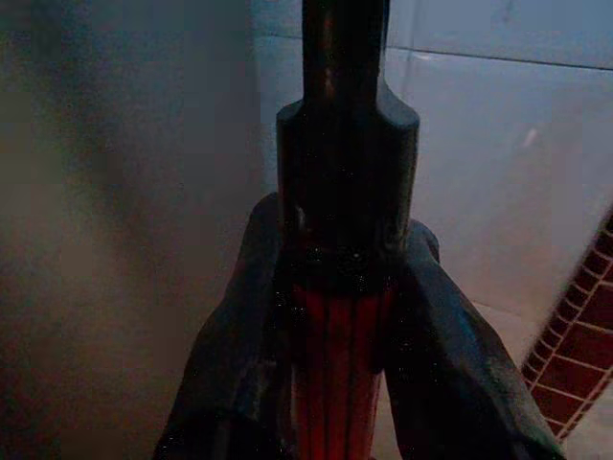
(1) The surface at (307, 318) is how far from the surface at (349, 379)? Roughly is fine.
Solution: 0.02 m.
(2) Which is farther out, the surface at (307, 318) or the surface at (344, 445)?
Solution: The surface at (344, 445).
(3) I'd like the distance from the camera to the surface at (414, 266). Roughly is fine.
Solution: 0.07 m.
